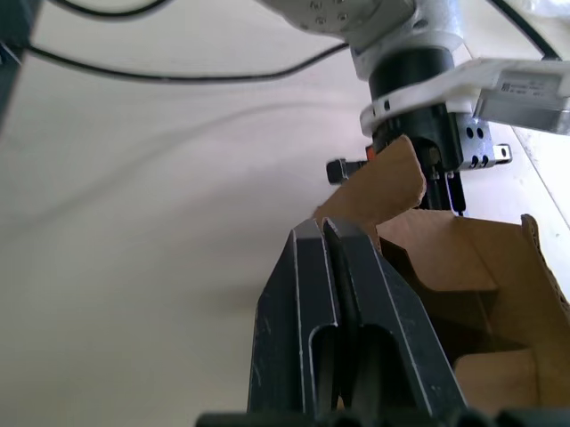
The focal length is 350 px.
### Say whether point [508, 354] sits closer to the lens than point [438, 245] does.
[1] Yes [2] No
1

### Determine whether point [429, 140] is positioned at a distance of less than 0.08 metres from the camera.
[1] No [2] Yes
1

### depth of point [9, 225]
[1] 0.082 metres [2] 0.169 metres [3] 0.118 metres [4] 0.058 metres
2

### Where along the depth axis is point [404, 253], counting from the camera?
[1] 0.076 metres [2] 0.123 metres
2

